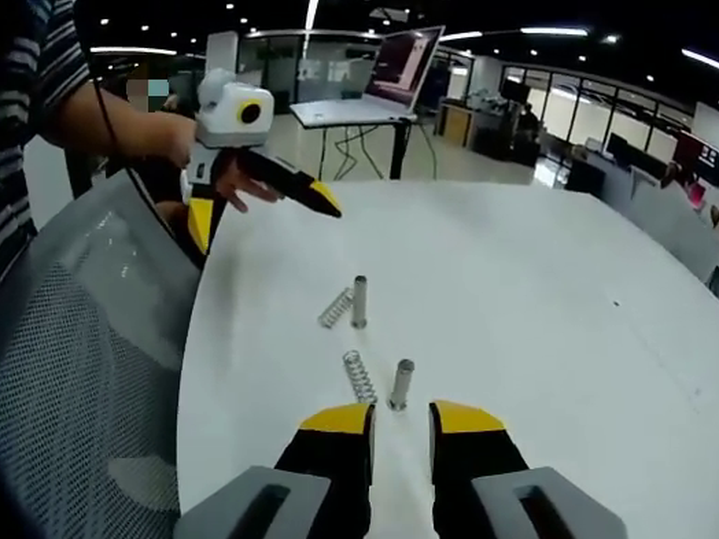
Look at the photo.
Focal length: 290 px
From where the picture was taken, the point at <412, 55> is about 58.7 centimeters away.
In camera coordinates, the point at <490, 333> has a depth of 28.9 centimeters.
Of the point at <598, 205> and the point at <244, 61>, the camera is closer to the point at <598, 205>.
